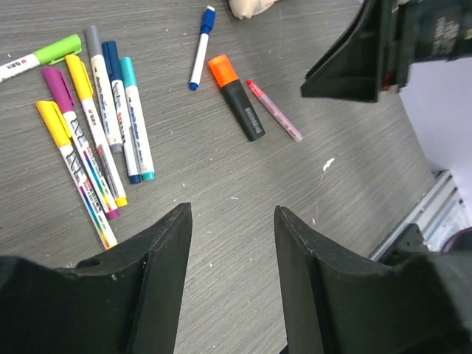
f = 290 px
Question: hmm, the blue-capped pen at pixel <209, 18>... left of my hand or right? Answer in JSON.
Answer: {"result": "left"}

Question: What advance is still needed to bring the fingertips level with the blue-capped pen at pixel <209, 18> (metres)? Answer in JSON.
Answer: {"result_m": 0.279}

